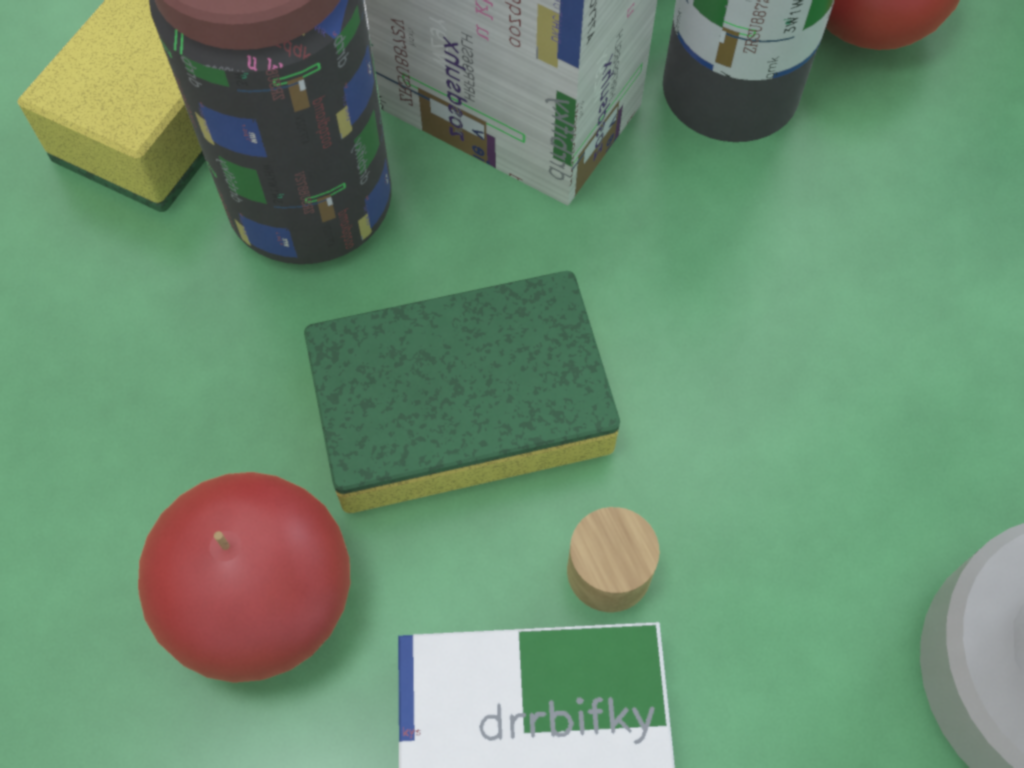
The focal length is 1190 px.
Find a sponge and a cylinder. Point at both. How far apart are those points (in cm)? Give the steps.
Sponge: pixel (460, 391), depth ≈ 42.5 cm
Cylinder: pixel (612, 559), depth ≈ 40.0 cm
Difference across the image ≈ 7.7 cm
Depth difference = 42.5 − 40.0 = 2.5 cm
Straight-line distance = √(difference across the image² + depth difference²) = √(7.7² + 2.5²) = 8.1 cm
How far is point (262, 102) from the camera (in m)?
0.383
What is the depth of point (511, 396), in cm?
42.4
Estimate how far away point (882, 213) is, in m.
0.490
